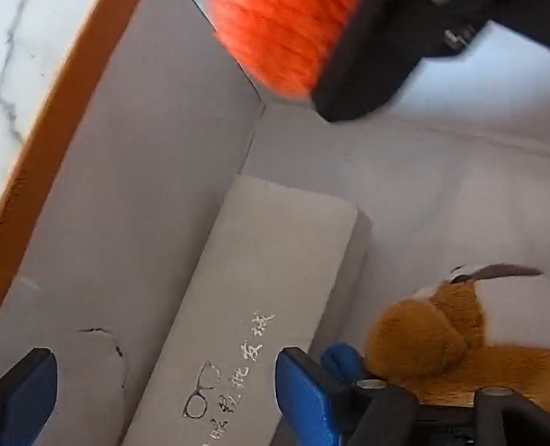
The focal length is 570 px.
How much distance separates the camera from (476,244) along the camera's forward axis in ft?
0.659

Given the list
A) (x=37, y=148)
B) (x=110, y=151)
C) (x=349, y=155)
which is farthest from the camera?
(x=349, y=155)

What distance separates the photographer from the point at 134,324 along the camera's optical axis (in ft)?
0.615

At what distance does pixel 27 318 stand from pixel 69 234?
0.027 meters

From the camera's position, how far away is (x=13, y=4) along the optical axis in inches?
14.26

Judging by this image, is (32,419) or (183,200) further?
(183,200)

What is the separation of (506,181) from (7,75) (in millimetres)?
300

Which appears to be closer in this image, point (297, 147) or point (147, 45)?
point (147, 45)

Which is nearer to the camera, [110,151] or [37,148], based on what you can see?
[37,148]

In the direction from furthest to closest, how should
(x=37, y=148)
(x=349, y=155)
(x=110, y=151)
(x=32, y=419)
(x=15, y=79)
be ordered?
1. (x=15, y=79)
2. (x=349, y=155)
3. (x=110, y=151)
4. (x=37, y=148)
5. (x=32, y=419)

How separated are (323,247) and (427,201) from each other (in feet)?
0.169

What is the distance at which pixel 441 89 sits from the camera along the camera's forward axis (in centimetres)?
18.3

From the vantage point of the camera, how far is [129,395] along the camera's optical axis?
191 millimetres

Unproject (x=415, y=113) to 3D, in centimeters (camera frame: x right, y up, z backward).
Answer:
(5.3, 4.0, -20.7)

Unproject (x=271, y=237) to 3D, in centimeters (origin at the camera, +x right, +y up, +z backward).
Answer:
(-0.1, -0.5, -19.4)

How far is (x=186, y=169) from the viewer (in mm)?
201

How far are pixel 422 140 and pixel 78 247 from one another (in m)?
0.136

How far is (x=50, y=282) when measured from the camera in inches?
6.11

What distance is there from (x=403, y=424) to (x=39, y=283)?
10.8cm

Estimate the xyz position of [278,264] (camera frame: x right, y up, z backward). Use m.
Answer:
(0.001, -0.014, -0.190)

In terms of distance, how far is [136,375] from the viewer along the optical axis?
19.2 centimetres

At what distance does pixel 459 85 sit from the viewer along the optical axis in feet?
0.575

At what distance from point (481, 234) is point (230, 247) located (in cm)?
9.2
